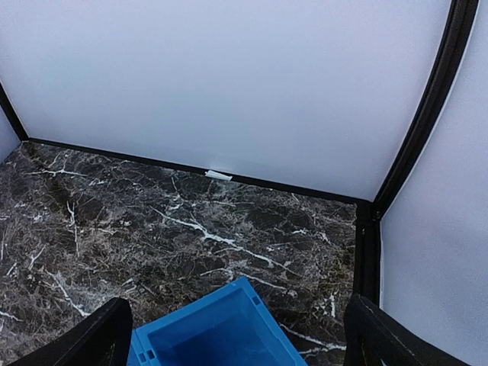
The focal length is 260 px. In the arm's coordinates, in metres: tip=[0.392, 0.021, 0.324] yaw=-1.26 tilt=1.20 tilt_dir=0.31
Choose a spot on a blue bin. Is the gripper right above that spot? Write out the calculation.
Blue bin: at (227, 328)
Where the gripper would land: (238, 365)
Offset right in the image ≈ -0.017 m
Offset up in the image ≈ 0.059 m
Image right, in the arm's axes = (cos(yaw), sin(yaw)) = (cos(-1.26), sin(-1.26)) = (0.306, -0.952)
Image up, in the arm's axes = (-sin(yaw), cos(yaw)) = (0.952, 0.306)
Move = offset right × image right + offset up × image up = -0.017 × (0.306, -0.952) + 0.059 × (0.952, 0.306) = (0.051, 0.034) m
New position = tip + move = (0.392, 0.021) + (0.051, 0.034) = (0.443, 0.055) m
Length of the move = √(0.051² + 0.034²) = 0.061 m
Lined up (within 0.02 m)? 0.061 ≥ 0.02, so no
